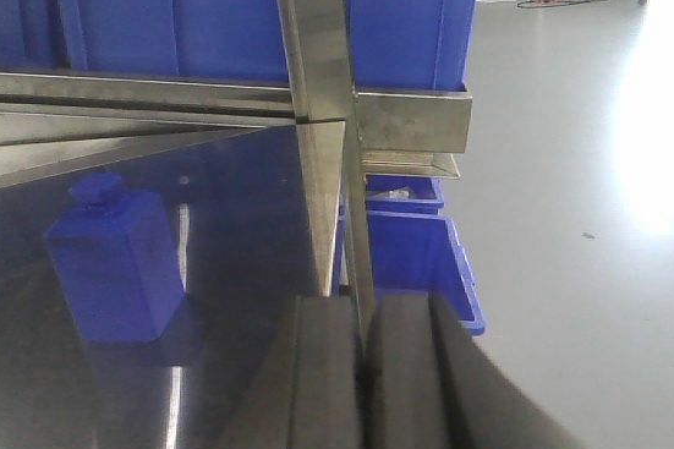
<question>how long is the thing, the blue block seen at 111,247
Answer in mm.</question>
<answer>90 millimeters</answer>
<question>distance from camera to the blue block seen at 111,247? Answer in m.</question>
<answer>0.312 meters</answer>
